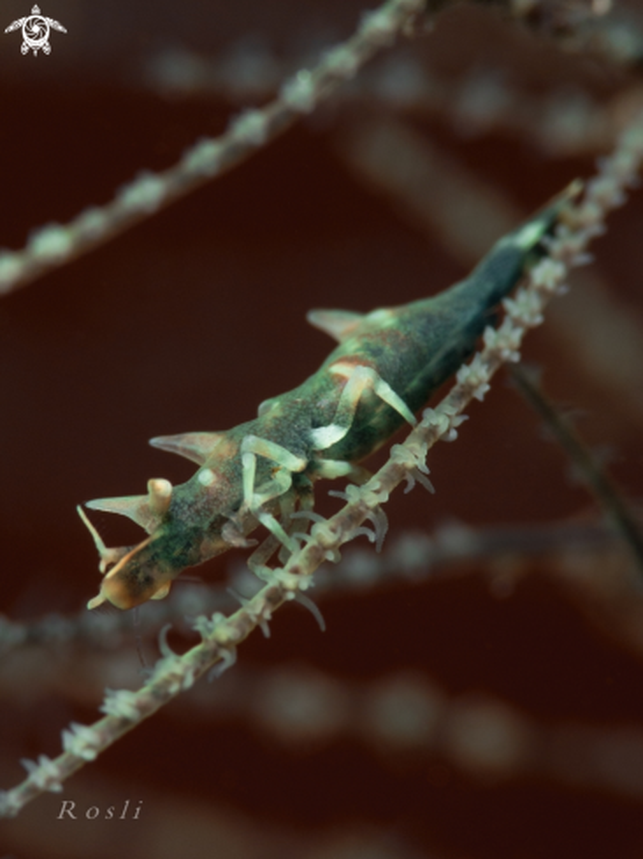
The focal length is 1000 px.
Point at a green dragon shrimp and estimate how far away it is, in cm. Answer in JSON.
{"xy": [308, 429], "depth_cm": 2.7}
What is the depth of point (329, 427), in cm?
2.7
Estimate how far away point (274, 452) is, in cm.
2.6
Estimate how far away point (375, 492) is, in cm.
2.4
